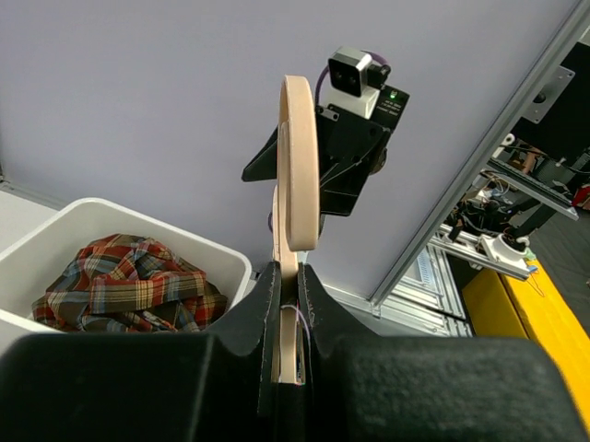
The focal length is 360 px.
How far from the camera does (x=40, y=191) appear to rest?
89.8cm

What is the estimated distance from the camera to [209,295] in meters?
0.667

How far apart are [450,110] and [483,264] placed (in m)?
0.823

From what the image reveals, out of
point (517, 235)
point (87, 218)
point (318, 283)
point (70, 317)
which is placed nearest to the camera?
point (318, 283)

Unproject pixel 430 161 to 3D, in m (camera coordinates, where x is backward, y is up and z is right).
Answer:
(-0.723, 0.127, 0.272)

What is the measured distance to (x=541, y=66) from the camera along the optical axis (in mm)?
597

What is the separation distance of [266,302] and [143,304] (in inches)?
18.61

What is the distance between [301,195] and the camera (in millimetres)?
86

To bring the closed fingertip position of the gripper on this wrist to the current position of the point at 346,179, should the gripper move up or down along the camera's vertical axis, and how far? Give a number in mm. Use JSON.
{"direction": "up", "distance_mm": 66}

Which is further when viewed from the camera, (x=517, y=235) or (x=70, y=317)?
(x=517, y=235)

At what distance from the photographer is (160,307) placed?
552 mm

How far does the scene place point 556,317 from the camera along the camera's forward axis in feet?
6.507

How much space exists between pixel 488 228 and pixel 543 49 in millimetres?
896

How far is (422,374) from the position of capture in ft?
0.110

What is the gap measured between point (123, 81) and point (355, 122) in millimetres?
564

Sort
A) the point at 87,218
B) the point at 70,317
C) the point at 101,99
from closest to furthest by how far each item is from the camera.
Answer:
the point at 70,317, the point at 87,218, the point at 101,99

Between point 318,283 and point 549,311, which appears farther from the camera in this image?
point 549,311

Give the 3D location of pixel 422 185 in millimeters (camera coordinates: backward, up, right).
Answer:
(-755, 82, 266)

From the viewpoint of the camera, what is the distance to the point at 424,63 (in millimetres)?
623

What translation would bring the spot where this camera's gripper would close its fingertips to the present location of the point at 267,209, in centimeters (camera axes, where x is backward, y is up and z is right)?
(-69.3, 5.4, -6.5)

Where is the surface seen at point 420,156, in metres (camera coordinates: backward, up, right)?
(-0.718, 0.137, 0.249)

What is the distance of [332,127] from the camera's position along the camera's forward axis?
0.405 metres

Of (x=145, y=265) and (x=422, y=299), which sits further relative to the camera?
(x=422, y=299)

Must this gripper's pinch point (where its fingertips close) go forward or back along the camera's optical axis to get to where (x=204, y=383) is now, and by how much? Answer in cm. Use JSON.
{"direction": "back", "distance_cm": 10.8}

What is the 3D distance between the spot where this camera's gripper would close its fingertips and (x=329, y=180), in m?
0.219

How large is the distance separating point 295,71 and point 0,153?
755 millimetres

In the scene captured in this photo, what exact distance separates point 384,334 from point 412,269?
1117mm
